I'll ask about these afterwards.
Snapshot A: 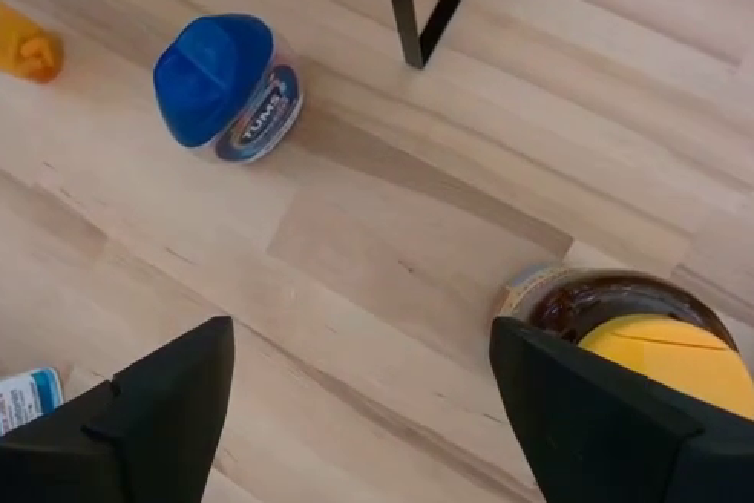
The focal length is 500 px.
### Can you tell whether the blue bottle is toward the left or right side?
Left.

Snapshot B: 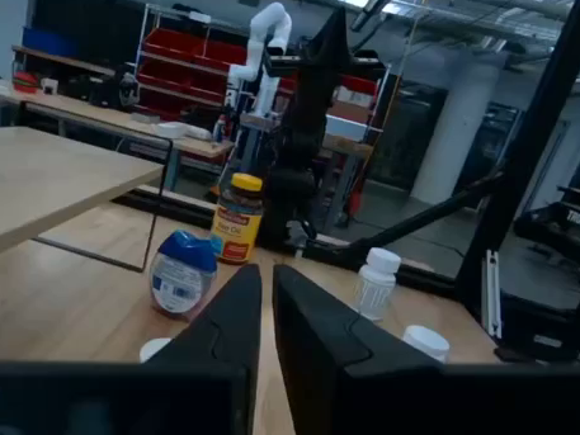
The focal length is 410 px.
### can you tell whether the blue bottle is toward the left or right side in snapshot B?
Left.

